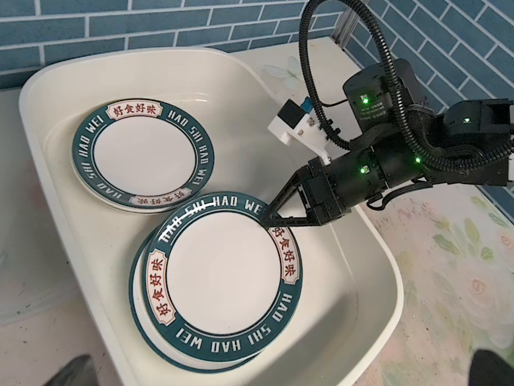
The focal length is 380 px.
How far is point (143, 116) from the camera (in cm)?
55.4
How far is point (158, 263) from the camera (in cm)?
42.8
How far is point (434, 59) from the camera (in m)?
0.867
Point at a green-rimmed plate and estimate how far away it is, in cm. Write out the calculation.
Position in the image: (140, 148)
Edges: (72, 155), (213, 155)
Size in pixels = 213 - 72 = 141 px
True size: about 17.8 cm
Distance = focal length * true size / size in pixels = 380 * 17.8 / 141 = 48.0 cm
